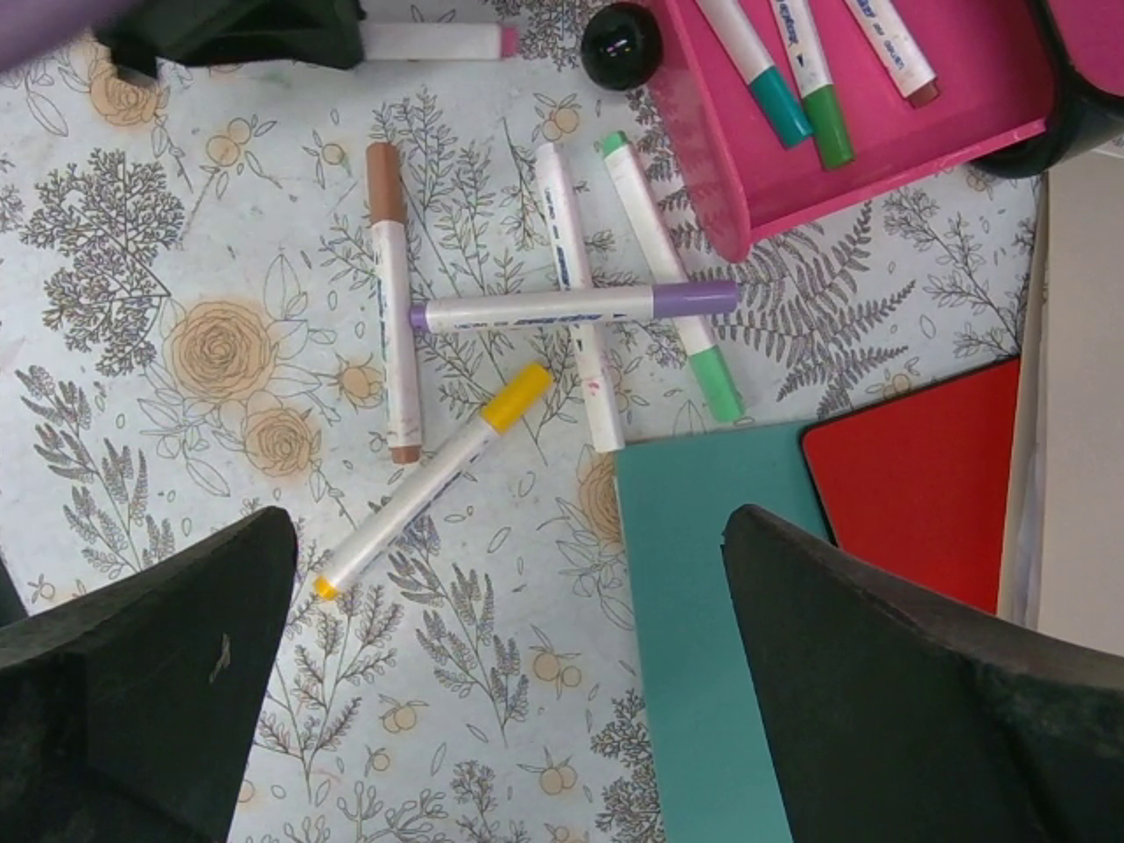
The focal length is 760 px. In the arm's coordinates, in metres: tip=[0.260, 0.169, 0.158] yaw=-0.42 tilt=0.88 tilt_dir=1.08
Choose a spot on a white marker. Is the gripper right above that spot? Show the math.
White marker: pixel (431, 478)
Where the gripper would land: (480, 478)
Offset right in the picture ≈ -0.019 m
Offset up in the picture ≈ 0.001 m
Picture right, in the arm's axes = (cos(yaw), sin(yaw)) = (cos(-0.42), sin(-0.42)) = (0.913, -0.408)
Picture up, in the arm's axes = (-sin(yaw), cos(yaw)) = (0.408, 0.913)
Move = offset right × picture right + offset up × picture up = -0.019 × (0.913, -0.408) + 0.001 × (0.408, 0.913) = (-0.017, 0.009) m
Target = tip + move = (0.260, 0.169) + (-0.017, 0.009) = (0.243, 0.178) m
Length of the move = √((-0.017)² + 0.009²) = 0.019 m
Lined up (within 0.02 m)? 0.019 < 0.02, so yes
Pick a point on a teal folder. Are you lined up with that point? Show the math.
Teal folder: pixel (689, 478)
Where the gripper would land: (480, 478)
Offset right in the picture ≈ 0.085 m
Offset up in the picture ≈ -0.001 m
Picture right, in the arm's axes = (cos(yaw), sin(yaw)) = (cos(-0.42), sin(-0.42)) = (0.913, -0.408)
Picture up, in the arm's axes = (-sin(yaw), cos(yaw)) = (0.408, 0.913)
Move = offset right × picture right + offset up × picture up = 0.085 × (0.913, -0.408) + (-0.001) × (0.408, 0.913) = (0.077, -0.036) m
Target = tip + move = (0.260, 0.169) + (0.077, -0.036) = (0.337, 0.133) m
Length of the move = √(0.077² + (-0.036)²) = 0.085 m
Lined up (within 0.02 m)? 0.085 ≥ 0.02, so no
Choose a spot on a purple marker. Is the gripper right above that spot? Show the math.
Purple marker: pixel (678, 299)
Where the gripper would land: (480, 478)
Offset right in the picture ≈ 0.073 m
Offset up in the picture ≈ 0.068 m
Picture right, in the arm's axes = (cos(yaw), sin(yaw)) = (cos(-0.42), sin(-0.42)) = (0.913, -0.408)
Picture up, in the arm's axes = (-sin(yaw), cos(yaw)) = (0.408, 0.913)
Move = offset right × picture right + offset up × picture up = 0.073 × (0.913, -0.408) + 0.068 × (0.408, 0.913) = (0.094, 0.032) m
Target = tip + move = (0.260, 0.169) + (0.094, 0.032) = (0.354, 0.201) m
Length of the move = √(0.094² + 0.032²) = 0.099 m
Lined up (within 0.02 m)? 0.099 ≥ 0.02, so no
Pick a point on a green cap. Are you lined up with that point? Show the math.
Green cap: pixel (824, 109)
Where the gripper would land: (480, 478)
Offset right in the picture ≈ 0.133 m
Offset up in the picture ≈ 0.143 m
Picture right, in the arm's axes = (cos(yaw), sin(yaw)) = (cos(-0.42), sin(-0.42)) = (0.913, -0.408)
Picture up, in the arm's axes = (-sin(yaw), cos(yaw)) = (0.408, 0.913)
Move = offset right × picture right + offset up × picture up = 0.133 × (0.913, -0.408) + 0.143 × (0.408, 0.913) = (0.180, 0.076) m
Target = tip + move = (0.260, 0.169) + (0.180, 0.076) = (0.440, 0.245) m
Length of the move = √(0.180² + 0.076²) = 0.195 m
Lined up (within 0.02 m)? 0.195 ≥ 0.02, so no
